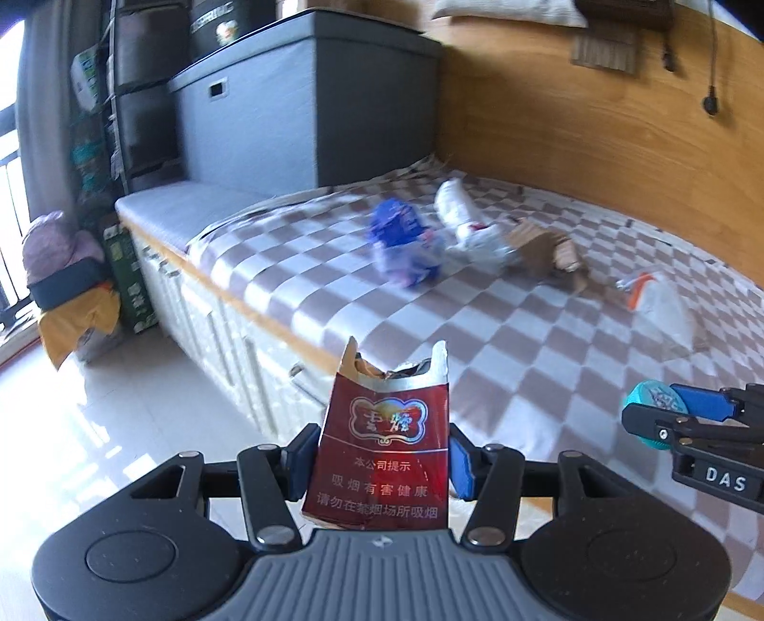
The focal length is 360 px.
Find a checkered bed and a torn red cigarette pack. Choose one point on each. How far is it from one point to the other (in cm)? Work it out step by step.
Checkered bed: at (525, 344), depth ≈ 28.1 cm
Torn red cigarette pack: at (382, 444), depth ≈ 12.8 cm
Gap in the image plane ≈ 12.6 cm
Depth gap = 28.1 - 12.8 = 15.3 cm
Total distance = √(gap in the image plane² + depth gap²) = √(12.6² + 15.3²) = 19.8 cm
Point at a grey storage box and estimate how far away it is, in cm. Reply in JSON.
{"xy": [305, 100], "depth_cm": 47.3}
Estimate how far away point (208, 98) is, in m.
0.638
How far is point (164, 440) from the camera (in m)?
0.819
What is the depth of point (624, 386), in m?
0.242
